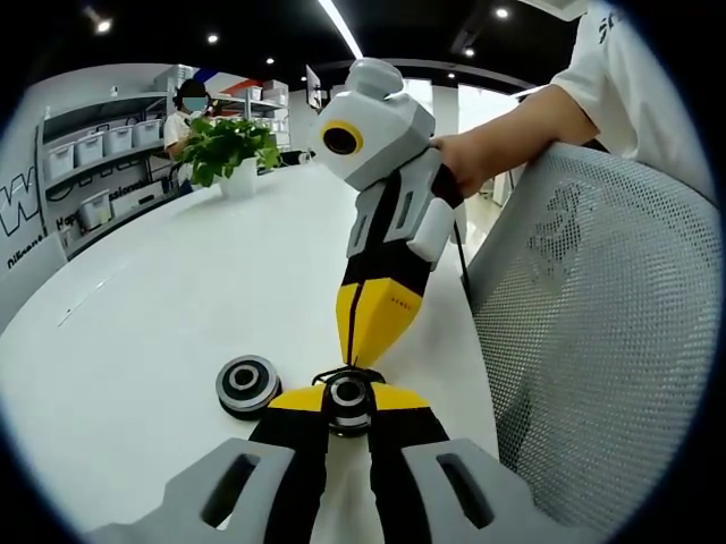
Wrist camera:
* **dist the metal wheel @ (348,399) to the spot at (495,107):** 6.431 m.
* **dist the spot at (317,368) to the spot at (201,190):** 1.327 m.
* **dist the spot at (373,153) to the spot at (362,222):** 0.051 m.
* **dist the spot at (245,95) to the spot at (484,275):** 3.854 m.
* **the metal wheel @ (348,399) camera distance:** 0.123 m.
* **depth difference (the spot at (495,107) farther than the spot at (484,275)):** 3.690 m.
